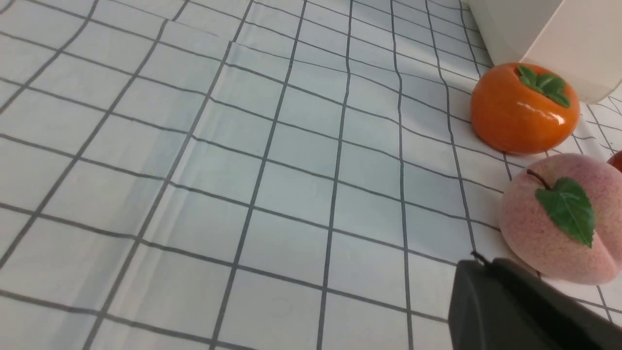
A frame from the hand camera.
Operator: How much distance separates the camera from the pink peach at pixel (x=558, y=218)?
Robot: 23.6 centimetres, roughly.
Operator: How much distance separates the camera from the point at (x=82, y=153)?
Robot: 23.9 centimetres, roughly.
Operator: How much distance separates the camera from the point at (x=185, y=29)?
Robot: 34.2 centimetres, roughly.
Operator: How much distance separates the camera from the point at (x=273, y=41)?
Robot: 36.7 centimetres, roughly.
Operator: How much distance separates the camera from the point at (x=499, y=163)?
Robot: 33.9 centimetres, roughly.
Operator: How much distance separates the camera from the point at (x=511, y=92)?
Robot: 31.9 centimetres, roughly.
